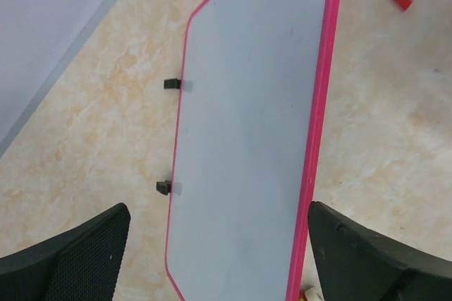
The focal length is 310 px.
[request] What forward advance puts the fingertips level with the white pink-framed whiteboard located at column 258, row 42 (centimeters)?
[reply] 14.3 centimeters
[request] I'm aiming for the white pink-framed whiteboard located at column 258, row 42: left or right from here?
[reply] Right
